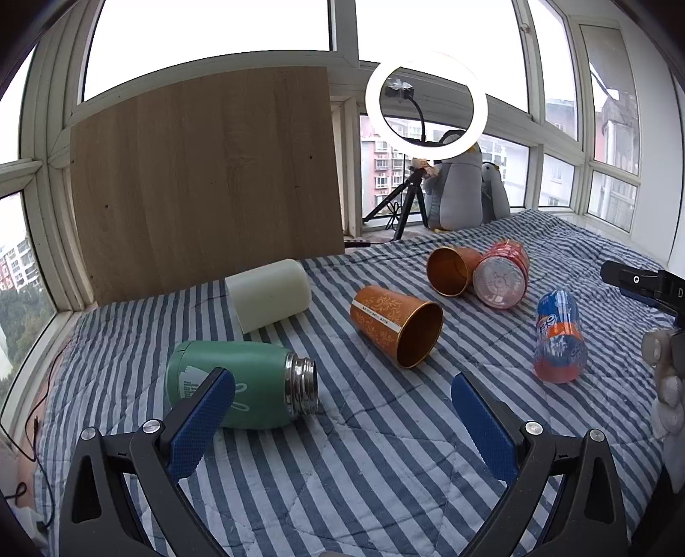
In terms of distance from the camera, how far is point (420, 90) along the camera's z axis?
1.583ft

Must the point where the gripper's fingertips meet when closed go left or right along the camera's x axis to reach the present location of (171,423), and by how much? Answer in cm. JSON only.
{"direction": "left", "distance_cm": 5.5}

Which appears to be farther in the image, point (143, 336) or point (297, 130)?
point (297, 130)

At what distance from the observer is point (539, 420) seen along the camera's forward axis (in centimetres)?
17.8

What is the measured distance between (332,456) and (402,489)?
6.1 cm

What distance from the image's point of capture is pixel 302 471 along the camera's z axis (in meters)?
0.167

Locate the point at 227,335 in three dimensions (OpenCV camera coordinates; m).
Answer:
(-0.149, 0.055, 0.312)

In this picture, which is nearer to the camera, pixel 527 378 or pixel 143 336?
pixel 527 378

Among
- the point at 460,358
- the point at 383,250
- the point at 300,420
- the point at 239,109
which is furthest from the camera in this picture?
the point at 383,250

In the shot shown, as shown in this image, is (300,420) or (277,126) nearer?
(300,420)

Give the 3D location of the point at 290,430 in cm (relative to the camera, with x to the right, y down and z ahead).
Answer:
(-4.6, 11.8, 20.1)

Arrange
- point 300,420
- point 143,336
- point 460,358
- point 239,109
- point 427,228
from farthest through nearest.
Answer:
point 427,228, point 239,109, point 143,336, point 460,358, point 300,420

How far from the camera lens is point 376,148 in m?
0.597

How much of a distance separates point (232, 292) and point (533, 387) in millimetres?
348

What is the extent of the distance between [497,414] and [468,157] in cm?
69.5

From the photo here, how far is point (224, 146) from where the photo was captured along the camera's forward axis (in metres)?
0.382

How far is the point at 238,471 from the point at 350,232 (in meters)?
0.567

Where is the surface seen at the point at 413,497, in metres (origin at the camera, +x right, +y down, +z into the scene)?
(0.050, 0.149, 0.145)

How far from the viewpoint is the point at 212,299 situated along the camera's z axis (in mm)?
379

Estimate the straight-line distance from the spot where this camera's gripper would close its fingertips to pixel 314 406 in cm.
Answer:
8.4

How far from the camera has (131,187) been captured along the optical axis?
332 mm

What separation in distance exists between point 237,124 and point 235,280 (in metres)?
0.306

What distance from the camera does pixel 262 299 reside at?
294mm

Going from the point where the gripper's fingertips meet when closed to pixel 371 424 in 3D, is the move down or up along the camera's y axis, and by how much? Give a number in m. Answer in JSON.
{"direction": "down", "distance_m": 0.079}

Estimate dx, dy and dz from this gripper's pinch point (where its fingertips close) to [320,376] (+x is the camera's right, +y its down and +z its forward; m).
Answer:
(-0.023, 0.050, 0.126)

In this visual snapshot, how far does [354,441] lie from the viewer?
7.55 inches

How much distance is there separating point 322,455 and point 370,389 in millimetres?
82
